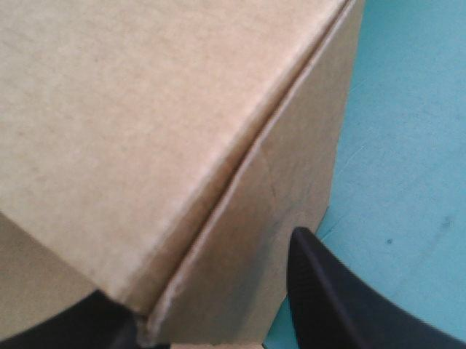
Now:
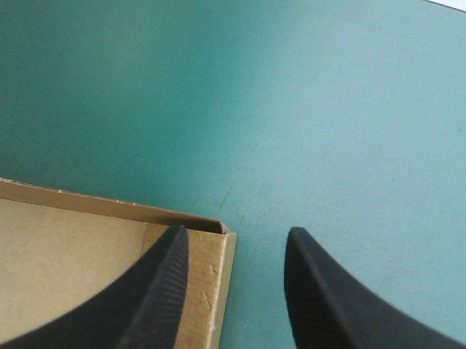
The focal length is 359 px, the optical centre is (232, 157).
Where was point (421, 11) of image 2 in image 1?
out of view
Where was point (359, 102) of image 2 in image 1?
out of view
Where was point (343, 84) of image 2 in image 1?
out of view
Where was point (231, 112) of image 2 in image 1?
out of view
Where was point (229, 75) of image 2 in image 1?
out of view
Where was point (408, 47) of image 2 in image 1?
out of view
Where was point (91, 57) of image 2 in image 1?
out of view
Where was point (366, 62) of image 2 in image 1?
out of view
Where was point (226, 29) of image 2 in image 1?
out of view
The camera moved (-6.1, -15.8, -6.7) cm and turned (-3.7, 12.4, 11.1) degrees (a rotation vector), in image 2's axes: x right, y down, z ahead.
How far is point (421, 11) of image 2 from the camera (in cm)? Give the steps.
Match in image 1: out of view, so can't triangulate
Depth ~ 40.6 cm
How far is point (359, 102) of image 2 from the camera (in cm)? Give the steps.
Match in image 1: out of view, so can't triangulate
Depth ~ 38.5 cm
